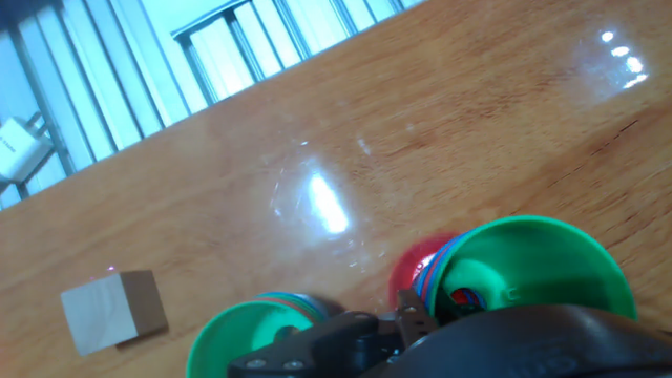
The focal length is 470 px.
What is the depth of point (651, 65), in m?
0.39
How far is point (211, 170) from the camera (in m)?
0.41
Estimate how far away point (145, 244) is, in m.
0.40
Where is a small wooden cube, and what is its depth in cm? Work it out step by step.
Pixel: (112, 308)
Edge pixels: (103, 278), (124, 341)
Apparent span = √((124 - 103)² + (341 - 278)²) = 66 px
Physical span ≈ 4.8 cm
Depth = focal length · physical span / apparent span = 470 · 4.8 / 66 = 34.2 cm
